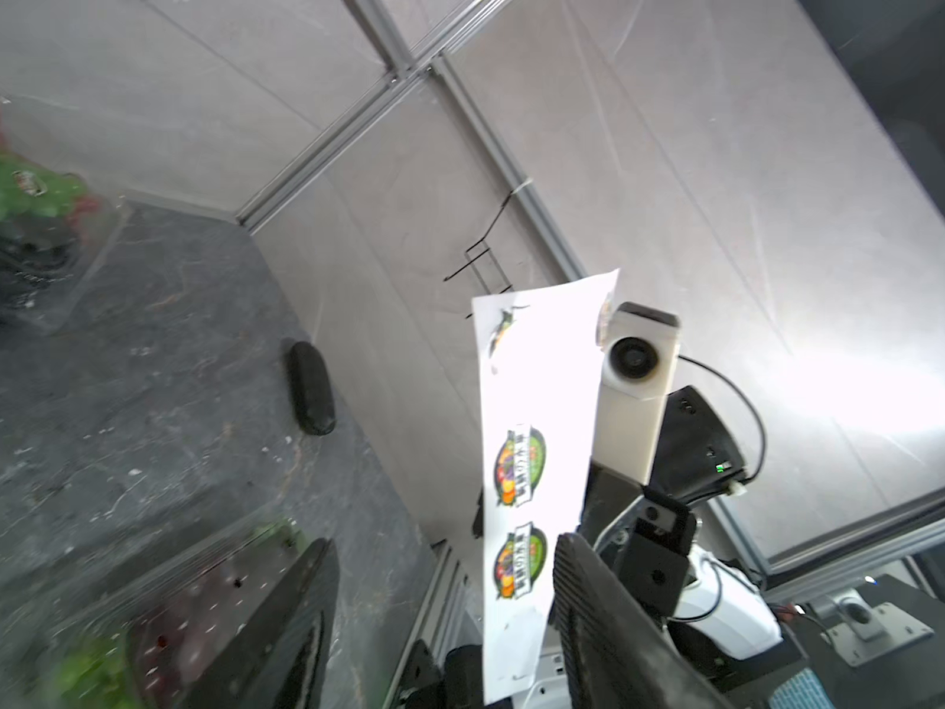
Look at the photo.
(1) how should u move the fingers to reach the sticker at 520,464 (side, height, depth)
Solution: 20 mm to the right, 12 mm up and 19 mm forward
